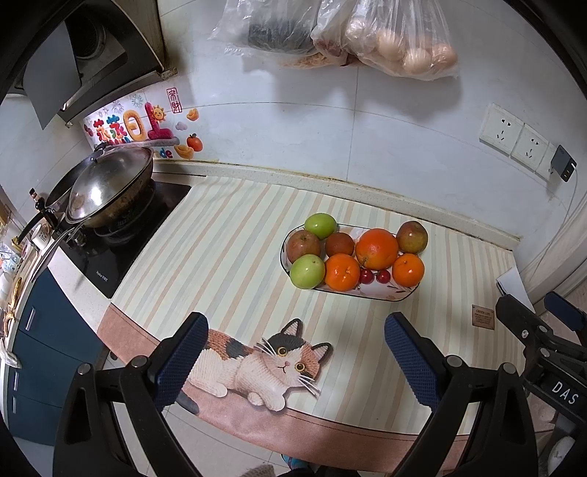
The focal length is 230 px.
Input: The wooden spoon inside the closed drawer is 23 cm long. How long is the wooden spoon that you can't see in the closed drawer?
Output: The wooden spoon is 23 cm long.
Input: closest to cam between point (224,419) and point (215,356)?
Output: point (224,419)
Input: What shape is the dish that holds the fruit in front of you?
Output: The dish is oval.
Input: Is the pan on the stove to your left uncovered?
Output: No, it has a lid on.
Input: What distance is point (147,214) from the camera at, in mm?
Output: Roughly 534 mm.
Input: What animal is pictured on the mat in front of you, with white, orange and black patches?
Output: A cat
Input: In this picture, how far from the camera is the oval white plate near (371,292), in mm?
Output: I'd say 387 mm.
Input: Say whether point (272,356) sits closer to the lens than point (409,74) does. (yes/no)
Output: no
